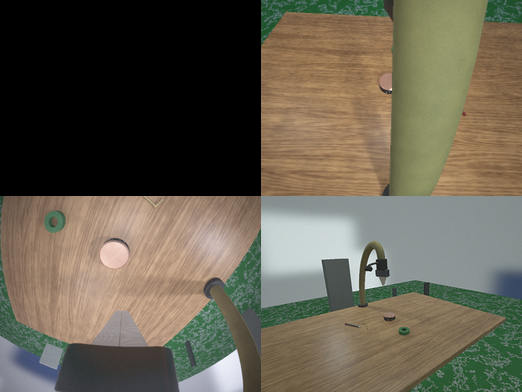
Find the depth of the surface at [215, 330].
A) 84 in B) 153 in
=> A
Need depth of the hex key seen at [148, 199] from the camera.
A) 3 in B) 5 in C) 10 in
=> C
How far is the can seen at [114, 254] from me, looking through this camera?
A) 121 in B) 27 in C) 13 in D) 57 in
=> C
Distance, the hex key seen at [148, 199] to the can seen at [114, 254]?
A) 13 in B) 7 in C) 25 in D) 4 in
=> B
